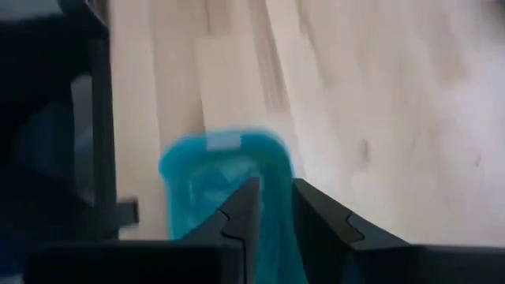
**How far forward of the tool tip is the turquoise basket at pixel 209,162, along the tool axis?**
5.3 inches.

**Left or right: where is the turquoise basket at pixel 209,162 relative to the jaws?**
Left.

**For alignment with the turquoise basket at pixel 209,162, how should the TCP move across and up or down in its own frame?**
2.1 inches to the left and 2.0 inches down.

